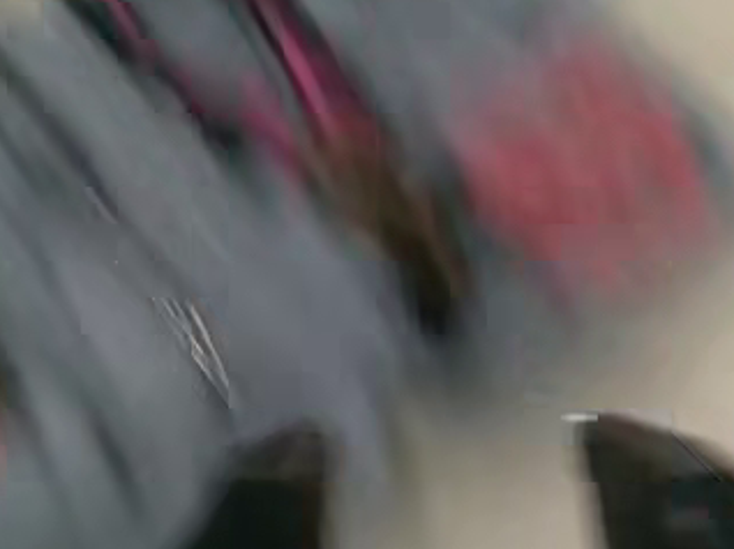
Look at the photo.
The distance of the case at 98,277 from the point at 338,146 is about 2.8in.
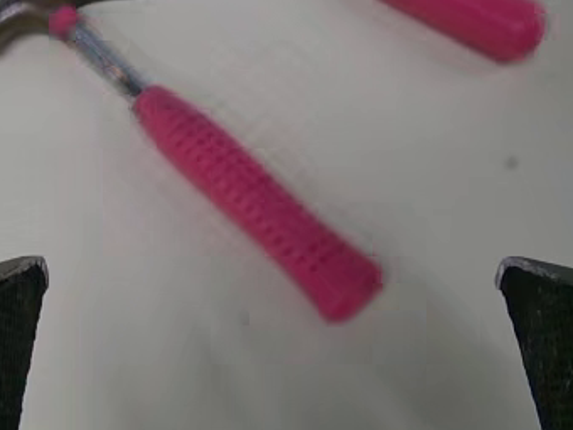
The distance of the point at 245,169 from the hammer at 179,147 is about 0.9in.
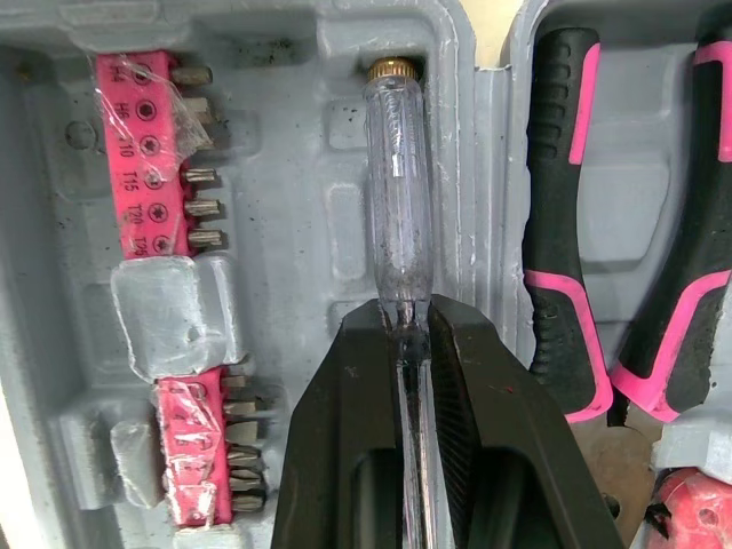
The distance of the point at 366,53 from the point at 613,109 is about 2.5in.
